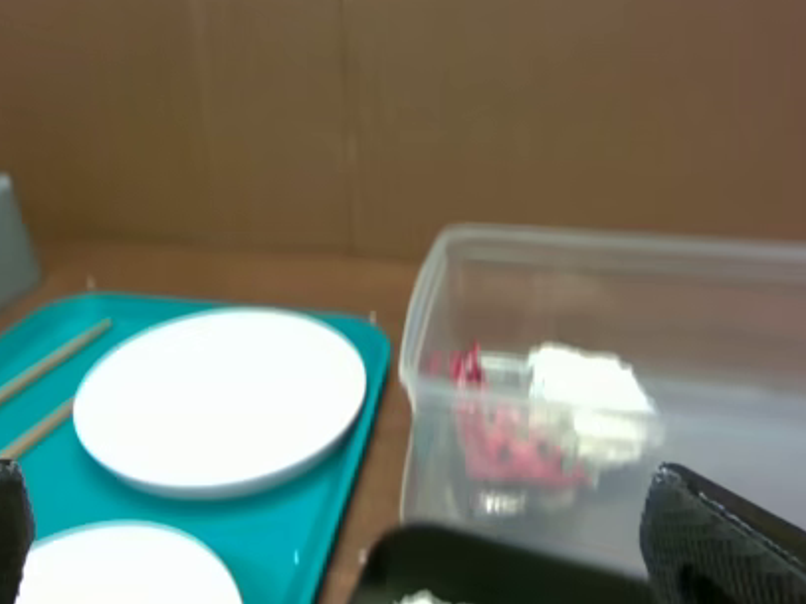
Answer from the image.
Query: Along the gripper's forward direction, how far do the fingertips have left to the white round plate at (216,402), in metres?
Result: ~0.27 m.
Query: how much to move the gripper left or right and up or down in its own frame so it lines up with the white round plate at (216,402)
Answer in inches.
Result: 3 in to the left and 7 in down.
